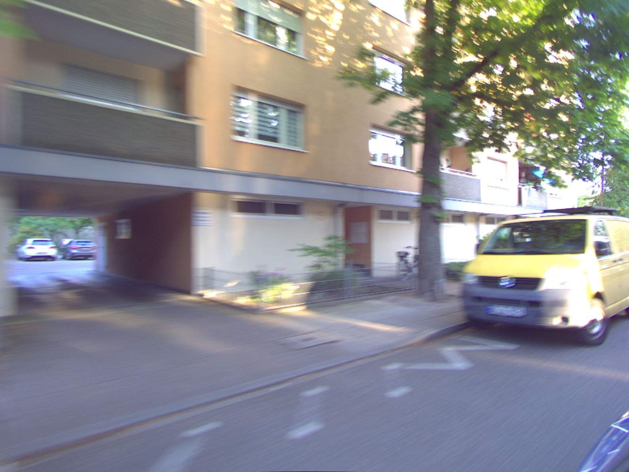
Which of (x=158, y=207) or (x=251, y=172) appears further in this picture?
(x=158, y=207)

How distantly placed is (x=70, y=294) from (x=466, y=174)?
49.7 feet

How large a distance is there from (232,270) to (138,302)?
7.26ft

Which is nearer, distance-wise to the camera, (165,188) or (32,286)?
(165,188)

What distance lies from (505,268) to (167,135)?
23.9 feet

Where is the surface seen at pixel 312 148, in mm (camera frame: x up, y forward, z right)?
(2572, 11846, -65)

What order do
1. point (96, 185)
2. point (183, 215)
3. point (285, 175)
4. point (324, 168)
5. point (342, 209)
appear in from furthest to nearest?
point (342, 209) → point (324, 168) → point (285, 175) → point (183, 215) → point (96, 185)

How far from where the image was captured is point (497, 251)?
6611 millimetres

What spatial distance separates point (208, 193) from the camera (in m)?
9.81

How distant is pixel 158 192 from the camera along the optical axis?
34.0ft

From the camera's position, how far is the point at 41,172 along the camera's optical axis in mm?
6913

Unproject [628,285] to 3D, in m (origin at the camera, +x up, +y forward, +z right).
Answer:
(-0.81, 6.70, 5.34)

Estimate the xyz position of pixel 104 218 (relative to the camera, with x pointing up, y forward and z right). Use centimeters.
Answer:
(73, 1709, -924)

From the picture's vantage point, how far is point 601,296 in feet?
19.3

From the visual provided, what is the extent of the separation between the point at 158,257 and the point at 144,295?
2425 millimetres

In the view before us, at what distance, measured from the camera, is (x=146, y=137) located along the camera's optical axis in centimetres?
841

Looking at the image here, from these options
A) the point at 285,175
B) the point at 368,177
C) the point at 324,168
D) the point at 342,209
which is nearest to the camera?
the point at 285,175

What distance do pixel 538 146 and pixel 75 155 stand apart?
14042 mm

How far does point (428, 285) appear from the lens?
9255 millimetres

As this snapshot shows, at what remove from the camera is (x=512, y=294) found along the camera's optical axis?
576 centimetres

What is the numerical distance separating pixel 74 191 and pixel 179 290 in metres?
3.55

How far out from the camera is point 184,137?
8.96m

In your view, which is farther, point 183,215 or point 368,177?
point 368,177
